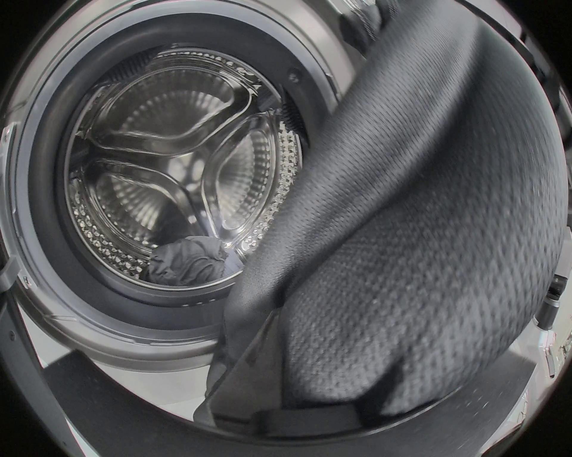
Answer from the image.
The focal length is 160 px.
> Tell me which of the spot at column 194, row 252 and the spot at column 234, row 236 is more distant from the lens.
My answer is the spot at column 234, row 236.
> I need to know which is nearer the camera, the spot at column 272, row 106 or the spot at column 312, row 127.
The spot at column 312, row 127 is closer.
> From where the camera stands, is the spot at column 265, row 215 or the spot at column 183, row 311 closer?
I'd say the spot at column 183, row 311.
